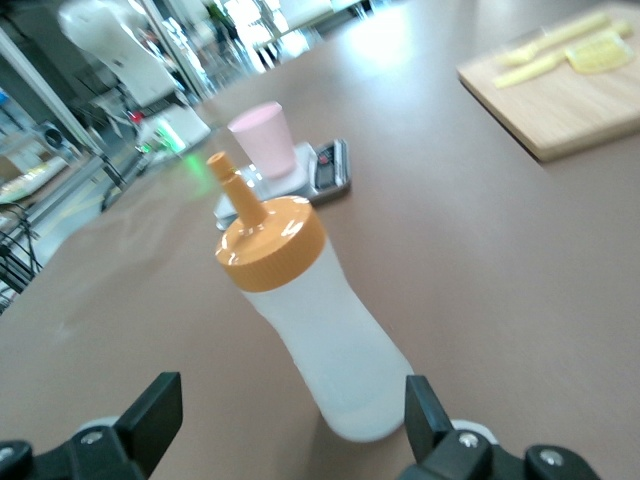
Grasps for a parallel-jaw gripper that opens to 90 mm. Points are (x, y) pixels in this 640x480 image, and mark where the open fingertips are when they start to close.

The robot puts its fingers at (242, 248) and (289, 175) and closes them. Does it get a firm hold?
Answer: Yes

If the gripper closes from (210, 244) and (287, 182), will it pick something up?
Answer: Yes

